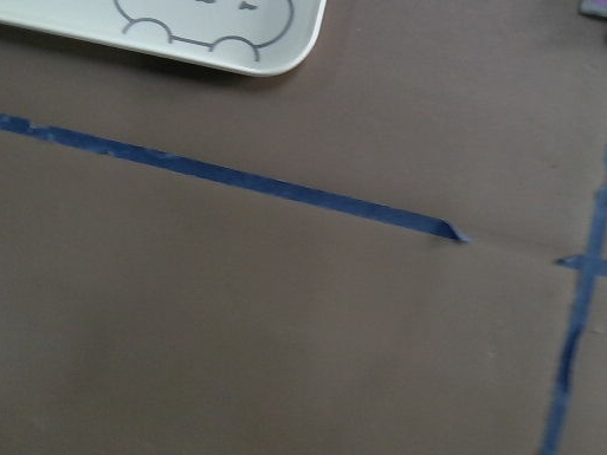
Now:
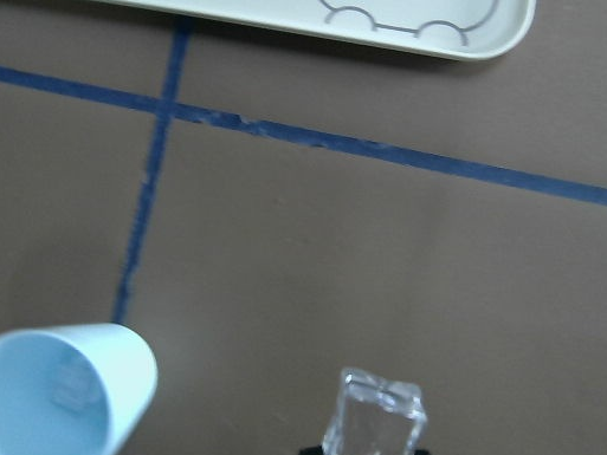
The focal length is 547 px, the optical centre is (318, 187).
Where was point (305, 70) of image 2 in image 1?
[99, 78]
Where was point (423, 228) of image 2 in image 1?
[203, 240]
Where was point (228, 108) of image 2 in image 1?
[19, 112]
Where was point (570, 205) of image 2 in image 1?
[348, 221]
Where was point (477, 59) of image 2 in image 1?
[266, 75]
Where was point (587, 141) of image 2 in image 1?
[368, 159]
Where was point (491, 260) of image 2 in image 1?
[268, 274]
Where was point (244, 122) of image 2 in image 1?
[33, 127]
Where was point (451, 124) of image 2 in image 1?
[238, 138]
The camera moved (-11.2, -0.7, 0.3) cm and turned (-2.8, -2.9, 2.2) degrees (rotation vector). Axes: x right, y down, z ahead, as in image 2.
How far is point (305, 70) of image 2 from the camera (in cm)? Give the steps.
Match in image 1: (99, 78)
Lens distortion: small
Corrected for the turn = (99, 78) rotated by (2.8, 2.9, -2.2) degrees = (124, 60)
Parallax in x = 124 - 305 = -181 px
Pixels from centre = 124 - 318 = -194 px
Depth = (focal length · move right - pixels from centre · move ahead) / parallax = (547 · (-11.2) - (-194) · 0.3) / (-181) = (-6126.4 - (-58.2)) / (-181) = -6068.2 / (-181) = 33.5 cm
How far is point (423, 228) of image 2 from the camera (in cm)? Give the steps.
Match in image 1: (203, 240)
Lens distortion: small
Corrected for the turn = (203, 240) rotated by (2.8, 2.9, -2.2) degrees = (234, 217)
Parallax in x = 234 - 423 = -189 px
Pixels from centre = 234 - 318 = -84 px
Depth = (focal length · move right - pixels from centre · move ahead) / parallax = (547 · (-11.2) - (-84) · 0.3) / (-189) = (-6126.4 - (-25.2)) / (-189) = -6101.2 / (-189) = 32.3 cm
